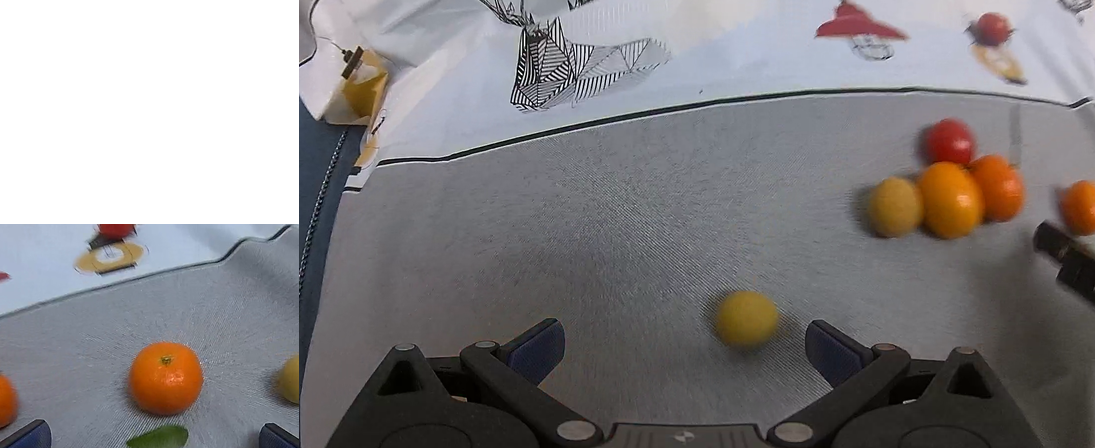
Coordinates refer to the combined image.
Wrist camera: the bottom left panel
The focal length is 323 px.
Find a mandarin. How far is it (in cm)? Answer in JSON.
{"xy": [166, 378], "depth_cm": 15.7}
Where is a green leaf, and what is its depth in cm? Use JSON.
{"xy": [157, 439], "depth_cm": 15.8}
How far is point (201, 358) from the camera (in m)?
0.189
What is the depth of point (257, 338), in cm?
19.4
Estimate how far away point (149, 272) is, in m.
0.253
